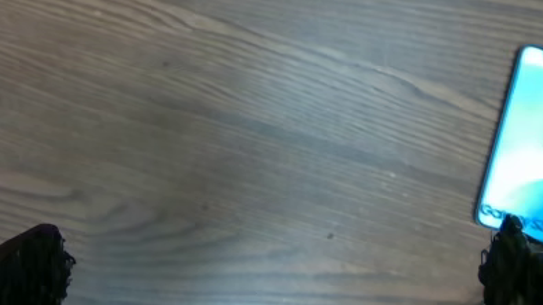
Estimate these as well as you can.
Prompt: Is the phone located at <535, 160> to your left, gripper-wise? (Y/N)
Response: N

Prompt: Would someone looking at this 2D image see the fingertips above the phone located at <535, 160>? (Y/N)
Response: N

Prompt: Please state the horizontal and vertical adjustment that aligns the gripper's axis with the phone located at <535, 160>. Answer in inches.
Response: 8.3in right, 5.6in down

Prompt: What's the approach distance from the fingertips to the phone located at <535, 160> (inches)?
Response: 9.5in

